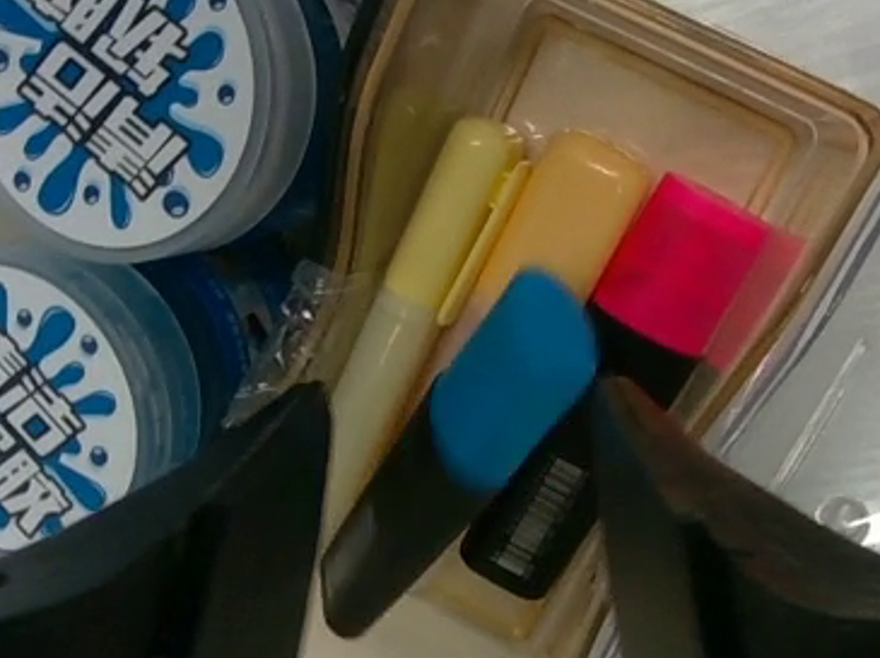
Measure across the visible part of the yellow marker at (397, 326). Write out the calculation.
True size: about 1.5 cm
Edge pixels: (368, 313), (432, 343)
Size in the image = sqrt((432 - 368)^2 + (343 - 313)^2) = 71 px
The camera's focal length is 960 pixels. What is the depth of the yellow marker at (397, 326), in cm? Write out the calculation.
Depth = focal length * true size / size in the image = 960 * 1.5 / 71 = 20.3 cm
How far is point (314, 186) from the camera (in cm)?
17.8
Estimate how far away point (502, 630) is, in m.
0.239
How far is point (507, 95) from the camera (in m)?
0.218
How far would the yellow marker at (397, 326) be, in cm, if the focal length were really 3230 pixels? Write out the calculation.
Depth = focal length * true size / size in the image = 3230 * 1.5 / 71 = 68.2 cm
